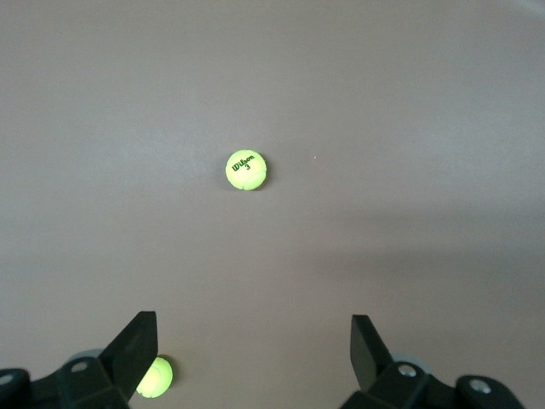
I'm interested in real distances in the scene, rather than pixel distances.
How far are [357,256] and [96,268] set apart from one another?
493 millimetres

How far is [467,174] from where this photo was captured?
1.922 ft

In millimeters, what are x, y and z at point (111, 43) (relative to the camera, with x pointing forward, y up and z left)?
(585, 294, 293)

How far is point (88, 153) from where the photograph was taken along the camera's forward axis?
60.5cm

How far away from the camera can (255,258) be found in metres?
0.614

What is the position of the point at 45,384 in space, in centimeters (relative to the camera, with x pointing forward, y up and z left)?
(10.4, -5.6, 7.3)

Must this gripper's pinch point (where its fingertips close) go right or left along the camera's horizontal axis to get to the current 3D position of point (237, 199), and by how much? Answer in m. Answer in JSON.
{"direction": "left", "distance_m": 0.059}

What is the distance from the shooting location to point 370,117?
58.2cm

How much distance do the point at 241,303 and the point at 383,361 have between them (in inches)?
21.01

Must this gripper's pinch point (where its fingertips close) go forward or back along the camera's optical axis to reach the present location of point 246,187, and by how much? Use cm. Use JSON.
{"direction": "forward", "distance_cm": 39.0}

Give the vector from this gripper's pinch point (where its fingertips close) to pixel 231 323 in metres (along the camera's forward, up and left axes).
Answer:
(0.463, -0.157, 0.073)

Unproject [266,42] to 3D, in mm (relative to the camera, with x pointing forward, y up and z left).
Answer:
(576, 291, 16)

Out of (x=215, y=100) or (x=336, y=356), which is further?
(x=336, y=356)

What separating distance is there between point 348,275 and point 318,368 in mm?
191

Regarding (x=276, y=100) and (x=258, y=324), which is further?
(x=258, y=324)

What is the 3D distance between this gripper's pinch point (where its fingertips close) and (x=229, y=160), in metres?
0.420

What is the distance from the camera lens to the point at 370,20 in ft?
1.856

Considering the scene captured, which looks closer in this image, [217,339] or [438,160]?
[438,160]

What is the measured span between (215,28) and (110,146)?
0.929 feet

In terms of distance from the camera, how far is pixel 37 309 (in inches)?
25.11

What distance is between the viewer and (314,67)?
1.893ft

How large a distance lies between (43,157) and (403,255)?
68.9 centimetres

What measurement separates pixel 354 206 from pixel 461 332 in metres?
0.314

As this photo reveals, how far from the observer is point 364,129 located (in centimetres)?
58.5

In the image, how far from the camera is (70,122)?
23.64 inches
